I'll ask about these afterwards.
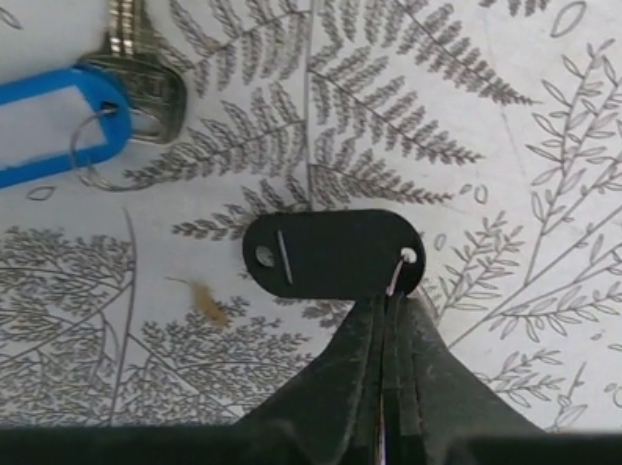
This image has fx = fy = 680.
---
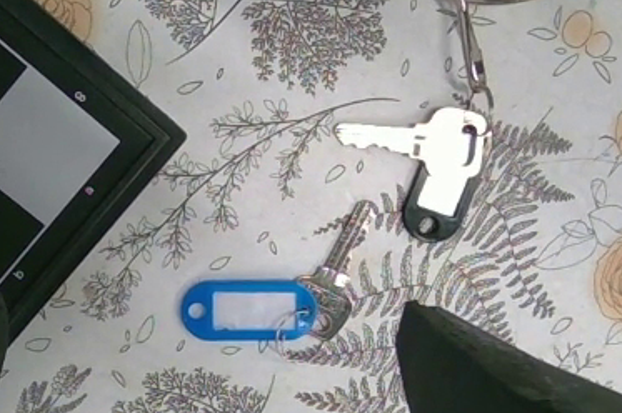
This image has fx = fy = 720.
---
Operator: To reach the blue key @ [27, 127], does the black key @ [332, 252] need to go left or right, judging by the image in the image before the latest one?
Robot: left
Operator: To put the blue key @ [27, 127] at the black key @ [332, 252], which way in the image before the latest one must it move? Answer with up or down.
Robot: down
